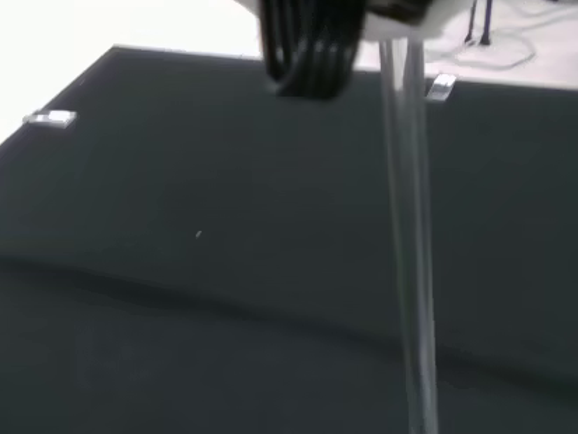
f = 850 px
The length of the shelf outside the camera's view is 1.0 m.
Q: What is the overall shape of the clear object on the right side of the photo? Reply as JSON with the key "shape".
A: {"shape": "long and thin"}
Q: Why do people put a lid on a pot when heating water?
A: A lid keeps the heat in, so the water boils faster.
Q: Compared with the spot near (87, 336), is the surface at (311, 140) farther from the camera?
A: yes
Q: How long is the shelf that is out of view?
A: The shelf is 1.0 m long.
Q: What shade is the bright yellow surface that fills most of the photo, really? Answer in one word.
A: Black
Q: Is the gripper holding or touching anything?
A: A long, clear rod or tube hangs down from the gripper area, and it appears to be held there.
